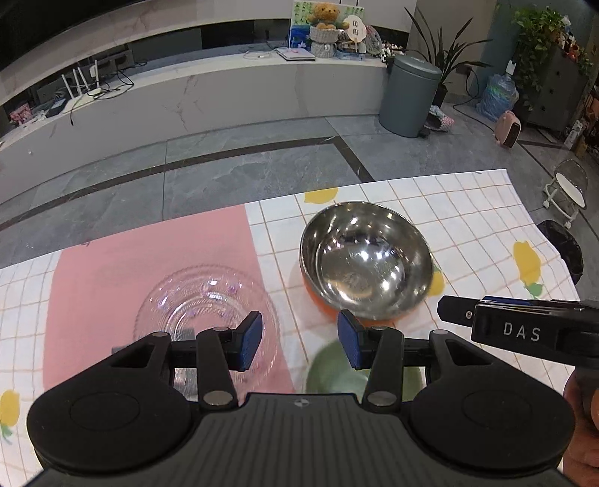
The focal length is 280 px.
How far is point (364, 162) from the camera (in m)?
1.135
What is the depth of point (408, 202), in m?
0.396
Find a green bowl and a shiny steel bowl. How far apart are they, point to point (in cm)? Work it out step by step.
Green bowl: pixel (331, 374), depth: about 22.9 cm
Shiny steel bowl: pixel (365, 259), depth: about 27.9 cm
Difference across the image: about 10.7 cm
Depth difference = 27.9 - 22.9 = 5.0 cm
Distance = sqrt(difference across the image^2 + depth difference^2) = sqrt(10.7^2 + 5.0^2) = 11.8 cm
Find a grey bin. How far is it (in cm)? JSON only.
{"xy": [412, 85], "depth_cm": 107.8}
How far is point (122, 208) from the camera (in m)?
0.898
